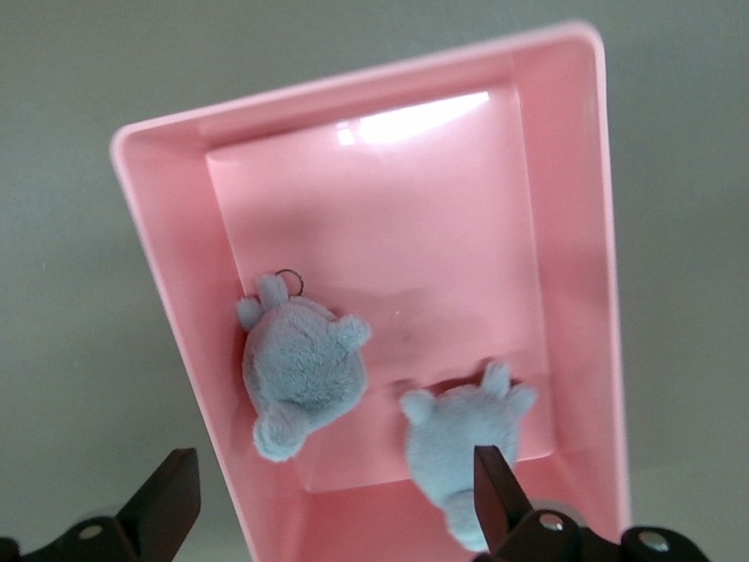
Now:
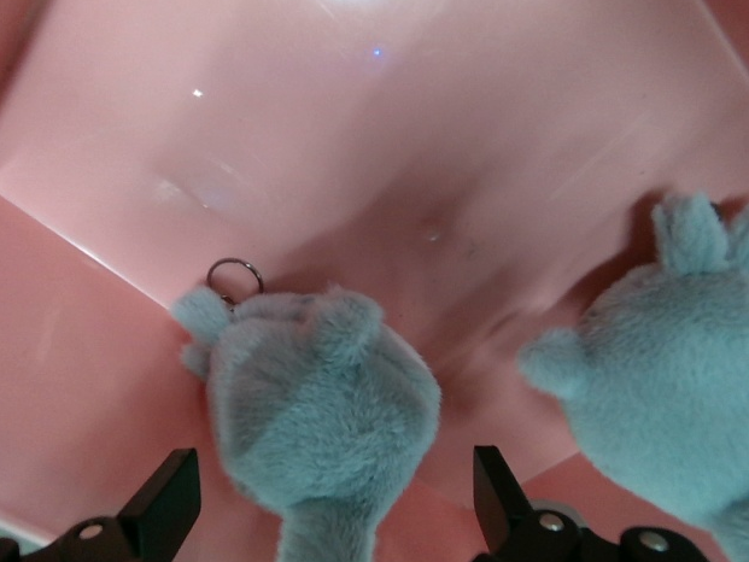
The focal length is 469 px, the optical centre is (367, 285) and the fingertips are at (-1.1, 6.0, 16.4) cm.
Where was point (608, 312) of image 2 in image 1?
[451, 395]
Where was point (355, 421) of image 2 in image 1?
[334, 375]
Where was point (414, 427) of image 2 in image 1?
[352, 394]
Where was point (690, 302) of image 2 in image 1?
[484, 404]
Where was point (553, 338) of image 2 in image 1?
[424, 393]
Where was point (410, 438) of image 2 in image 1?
[348, 398]
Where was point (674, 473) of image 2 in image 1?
[444, 470]
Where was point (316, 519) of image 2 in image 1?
[291, 409]
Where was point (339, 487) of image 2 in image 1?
[308, 402]
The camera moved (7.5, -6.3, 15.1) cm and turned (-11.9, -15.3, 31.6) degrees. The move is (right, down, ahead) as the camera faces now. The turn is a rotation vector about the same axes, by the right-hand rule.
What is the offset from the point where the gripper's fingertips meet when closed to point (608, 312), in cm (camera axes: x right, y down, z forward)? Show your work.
Match in image 1: (451, 395)
Lens distortion: small
With the camera's turn undone = (451, 395) rotated by (11.9, 15.3, -31.6) degrees = (605, 205)
Shift in y = 205 - 312 = -107 px
Pixels from centre = 205 - 285 = -80 px
Depth = (focal length × move down - pixels from centre × move ahead) / shift = (469 × (-6.3) - (-80) × 15.1) / (-107) = (-2954.7 - (-1208)) / (-107) = -1746.7 / (-107) = 16.3 cm
Right of the camera = (x - centre x) × depth / focal length = (608 - 367) × 16.3 / 469 = 8.4 cm
Down from the camera = (y - centre y) × depth / focal length = (312 - 285) × 16.3 / 469 = 0.9 cm
Offset = (right, down, depth) - fingertips = (8.4, 0.9, 16.3) - (-1.1, 6.0, 16.4) = (9.5, -5.1, -0.1) cm
Between the fingers? no
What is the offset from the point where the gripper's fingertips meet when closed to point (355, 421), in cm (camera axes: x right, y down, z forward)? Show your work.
Match in image 1: (334, 375)
Lens distortion: small
With the camera's turn undone = (334, 375) rotated by (11.9, 15.3, -31.6) degrees = (481, 252)
Shift in y = 252 - 421 = -169 px
Pixels from centre = 252 - 285 = -33 px
Depth = (focal length × move down - pixels from centre × move ahead) / shift = (469 × (-6.3) - (-33) × 15.1) / (-169) = (-2954.7 - (-498.3)) / (-169) = -2456.4 / (-169) = 14.5 cm
Right of the camera = (x - centre x) × depth / focal length = (355 - 367) × 14.5 / 469 = -0.4 cm
Down from the camera = (y - centre y) × depth / focal length = (421 - 285) × 14.5 / 469 = 4.2 cm
Offset = (right, down, depth) - fingertips = (-0.4, 4.2, 14.5) - (-1.1, 6.0, 16.4) = (0.7, -1.8, -1.9) cm
Between the fingers? no
